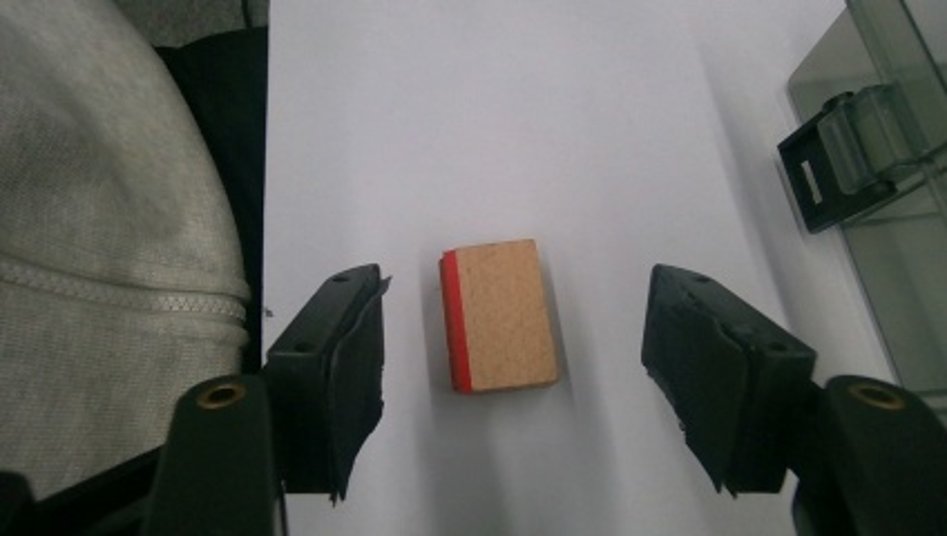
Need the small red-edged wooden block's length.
35 millimetres
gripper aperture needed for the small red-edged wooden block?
24 millimetres
